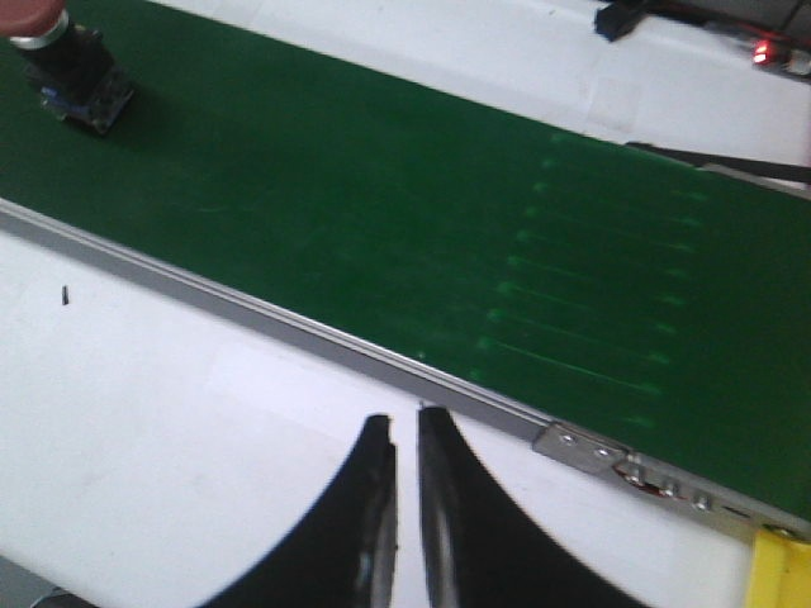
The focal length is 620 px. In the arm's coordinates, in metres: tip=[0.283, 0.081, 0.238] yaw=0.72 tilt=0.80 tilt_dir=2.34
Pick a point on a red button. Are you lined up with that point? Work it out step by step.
Red button: pixel (23, 18)
Where the gripper would land if lowered vertically: (413, 459)
Error right in the picture ≈ -0.170 m
Error up in the picture ≈ 0.209 m
Picture right, in the arm's axes = (cos(yaw), sin(yaw)) = (cos(0.72), sin(0.72)) = (0.752, 0.659)
Picture up, in the arm's axes = (-sin(yaw), cos(yaw)) = (-0.659, 0.752)
Move = error right · picture right + error up · picture up = -0.170 · (0.752, 0.659) + 0.209 · (-0.659, 0.752) = (-0.266, 0.045) m
Target = tip + move = (0.283, 0.081) + (-0.266, 0.045) = (0.017, 0.126) m
Distance to move = √((-0.266)² + 0.045²) = 0.270 m
Lined up (within 0.02 m)? 0.270 ≥ 0.02, so no
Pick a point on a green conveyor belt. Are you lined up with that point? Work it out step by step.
Green conveyor belt: pixel (617, 288)
Where the gripper would land if lowered vertically: (413, 459)
Error right in the picture ≈ 0.091 m
Error up in the picture ≈ 0.101 m
Picture right, in the arm's axes = (cos(yaw), sin(yaw)) = (cos(0.72), sin(0.72)) = (0.752, 0.659)
Picture up, in the arm's axes = (-sin(yaw), cos(yaw)) = (-0.659, 0.752)
Move = error right · picture right + error up · picture up = 0.091 · (0.752, 0.659) + 0.101 · (-0.659, 0.752) = (0.002, 0.136) m
Target = tip + move = (0.283, 0.081) + (0.002, 0.136) = (0.285, 0.217) m
Distance to move = √(0.002² + 0.136²) = 0.136 m
Lined up (within 0.02 m)? 0.136 ≥ 0.02, so no
